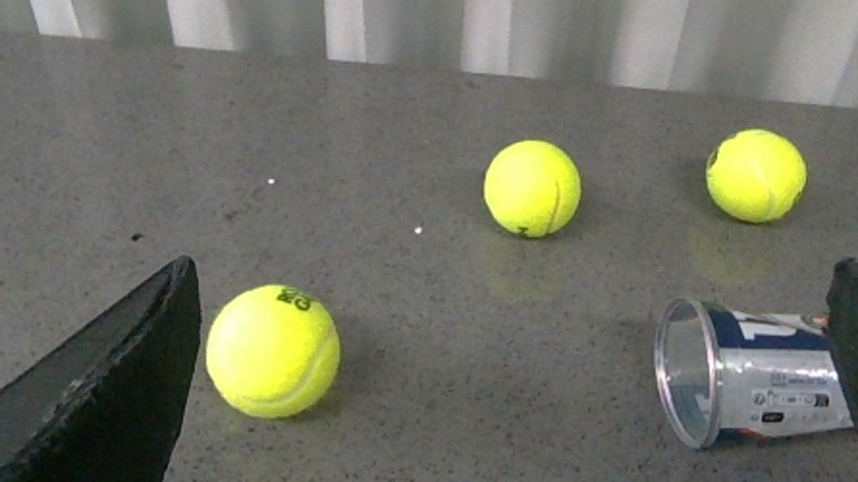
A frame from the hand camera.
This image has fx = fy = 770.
[request] In the gripper's frame of reference, is the can at pixel <739, 374> up or down from the jaws' axis, and how much?
a: 21.4 centimetres up b: 21.4 centimetres down
[reply] b: 21.4 centimetres down
[request] Relative to my gripper, is the can at pixel <739, 374> on the left or the right?
a: right b: left
[reply] a: right
[request] Report the depth value at the can at pixel <739, 374>.
a: 67.6 centimetres b: 125.1 centimetres c: 36.5 centimetres d: 19.7 centimetres
[reply] c: 36.5 centimetres
